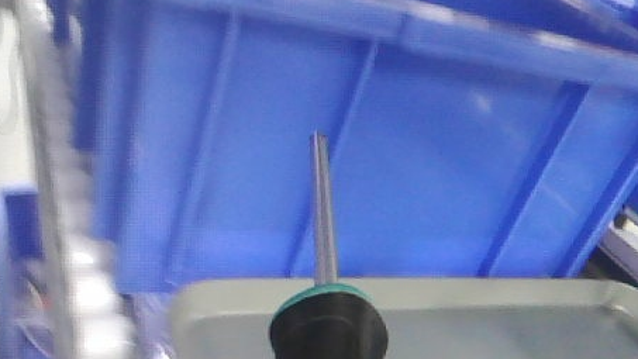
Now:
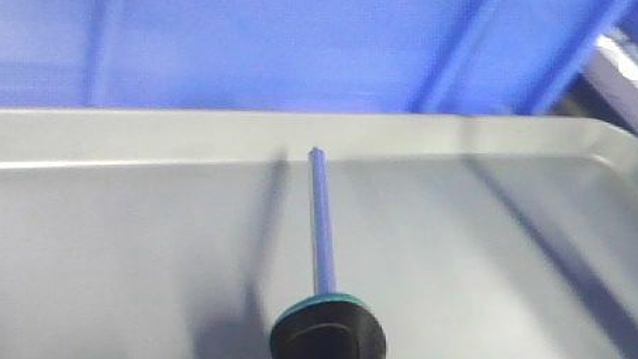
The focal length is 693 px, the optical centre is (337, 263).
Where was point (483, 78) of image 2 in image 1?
[526, 253]
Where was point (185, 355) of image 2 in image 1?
out of view
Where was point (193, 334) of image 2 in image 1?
out of view
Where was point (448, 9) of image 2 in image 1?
[497, 210]
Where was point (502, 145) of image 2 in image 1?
[543, 299]
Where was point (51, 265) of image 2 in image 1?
out of view
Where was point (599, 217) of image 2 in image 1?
[620, 348]
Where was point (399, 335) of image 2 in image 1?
out of view
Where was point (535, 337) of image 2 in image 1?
out of view
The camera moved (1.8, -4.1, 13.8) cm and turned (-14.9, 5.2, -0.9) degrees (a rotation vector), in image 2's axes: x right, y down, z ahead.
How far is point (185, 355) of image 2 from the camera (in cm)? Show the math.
Match in image 1: out of view, so can't triangulate
Depth ≈ 19.9 cm
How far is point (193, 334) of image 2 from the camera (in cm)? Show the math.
Match in image 1: out of view, so can't triangulate
Depth ≈ 20.4 cm
